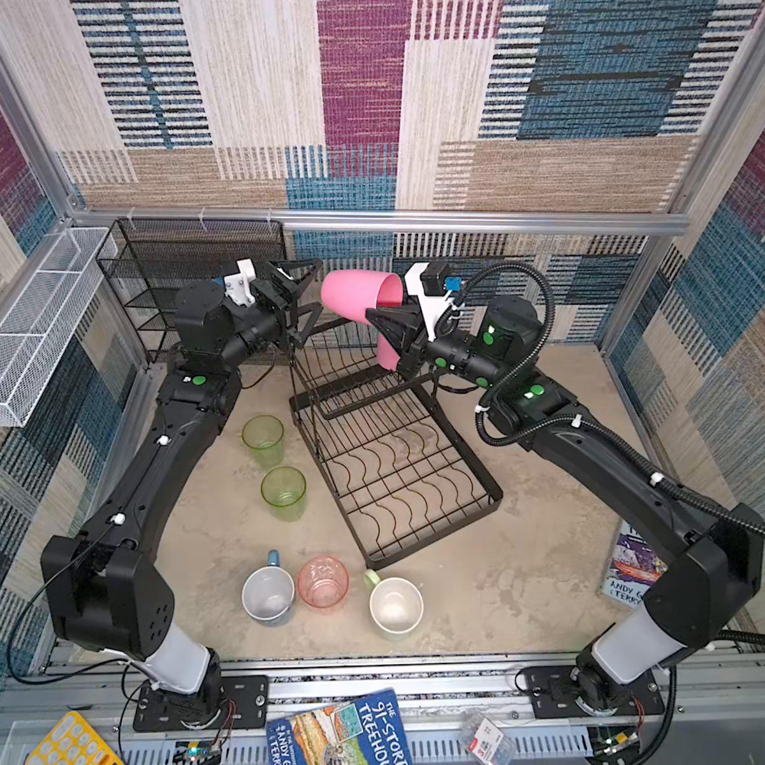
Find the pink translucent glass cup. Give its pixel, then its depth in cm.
(323, 581), 86.2 cm
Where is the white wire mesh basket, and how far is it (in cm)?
(16, 357), 75.1 cm
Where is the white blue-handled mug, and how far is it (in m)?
(268, 591), 0.829 m
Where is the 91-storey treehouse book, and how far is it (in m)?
(363, 730), 0.703 m
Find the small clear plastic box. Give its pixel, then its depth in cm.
(484, 739), 69.9 cm
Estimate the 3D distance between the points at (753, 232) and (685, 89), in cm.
26.7
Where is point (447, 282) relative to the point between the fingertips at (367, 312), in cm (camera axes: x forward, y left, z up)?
-11.1, -9.1, 1.4
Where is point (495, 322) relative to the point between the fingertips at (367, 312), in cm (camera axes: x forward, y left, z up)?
-13.6, -13.8, -3.5
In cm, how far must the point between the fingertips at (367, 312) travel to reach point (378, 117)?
40.0
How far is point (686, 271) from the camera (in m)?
0.972
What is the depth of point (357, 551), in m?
0.882
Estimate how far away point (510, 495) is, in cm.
98.1
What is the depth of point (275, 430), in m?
0.985
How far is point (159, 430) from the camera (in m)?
0.532
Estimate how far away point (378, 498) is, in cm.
95.9
